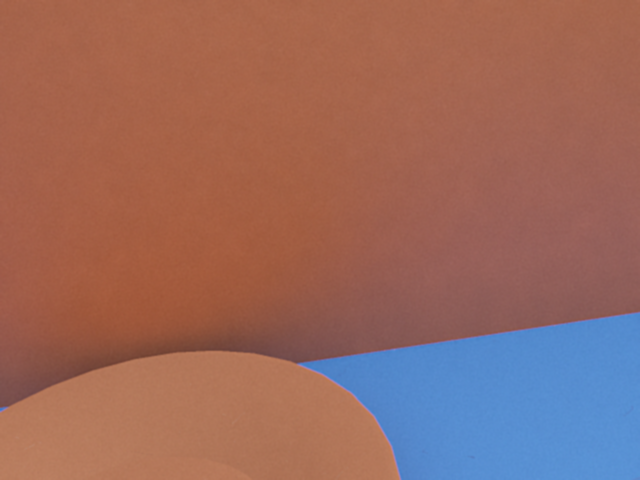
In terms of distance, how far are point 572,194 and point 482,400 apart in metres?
0.077

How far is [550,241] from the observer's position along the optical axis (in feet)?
1.341

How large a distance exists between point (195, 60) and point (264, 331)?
0.110m

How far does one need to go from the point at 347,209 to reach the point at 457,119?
0.050 meters

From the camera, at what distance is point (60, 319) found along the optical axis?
440 millimetres

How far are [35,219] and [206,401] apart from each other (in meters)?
0.089

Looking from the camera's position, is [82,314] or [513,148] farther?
[82,314]

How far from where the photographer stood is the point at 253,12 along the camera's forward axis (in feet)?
1.214

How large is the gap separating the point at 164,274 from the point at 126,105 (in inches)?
2.67

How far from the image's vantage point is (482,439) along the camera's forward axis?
1.265 feet

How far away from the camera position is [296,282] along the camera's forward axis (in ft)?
1.392

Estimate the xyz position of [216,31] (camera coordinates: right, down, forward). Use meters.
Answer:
(-0.033, -0.066, 0.374)

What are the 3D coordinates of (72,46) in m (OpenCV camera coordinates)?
(-0.080, -0.063, 0.380)

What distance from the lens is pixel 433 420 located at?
1.310 feet

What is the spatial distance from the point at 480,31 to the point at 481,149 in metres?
0.042

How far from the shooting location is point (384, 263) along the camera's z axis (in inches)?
16.44

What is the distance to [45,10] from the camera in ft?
1.227

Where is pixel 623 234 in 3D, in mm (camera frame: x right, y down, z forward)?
(105, -2, 405)

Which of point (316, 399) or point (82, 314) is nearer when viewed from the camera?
point (316, 399)

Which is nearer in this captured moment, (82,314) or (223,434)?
(223,434)

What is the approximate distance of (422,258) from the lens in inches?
16.36
